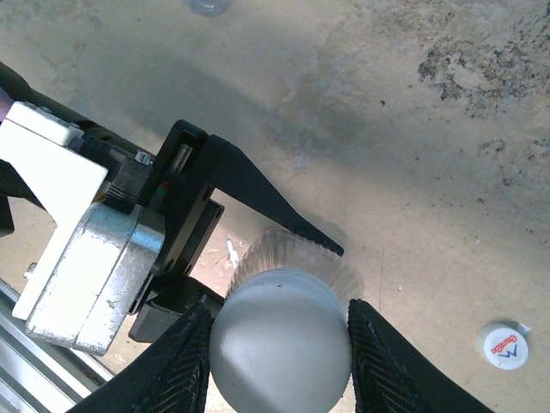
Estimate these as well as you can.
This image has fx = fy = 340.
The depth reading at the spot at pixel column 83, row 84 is 34.2cm.
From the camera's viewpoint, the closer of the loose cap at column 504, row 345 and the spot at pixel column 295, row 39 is the loose cap at column 504, row 345.
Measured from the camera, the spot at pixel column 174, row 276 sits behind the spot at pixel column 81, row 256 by 10.5cm.
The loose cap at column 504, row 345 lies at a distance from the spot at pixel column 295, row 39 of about 31.2cm.
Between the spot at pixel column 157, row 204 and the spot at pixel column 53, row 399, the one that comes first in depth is the spot at pixel column 157, row 204.
